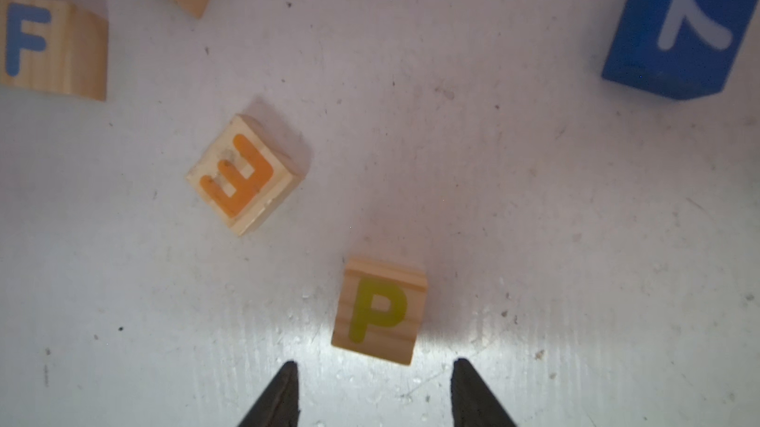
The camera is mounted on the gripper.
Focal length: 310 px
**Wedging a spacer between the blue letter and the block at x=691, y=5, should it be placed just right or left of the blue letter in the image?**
right

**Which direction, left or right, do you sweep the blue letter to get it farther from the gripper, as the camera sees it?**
left

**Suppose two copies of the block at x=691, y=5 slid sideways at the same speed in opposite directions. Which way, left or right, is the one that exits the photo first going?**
right

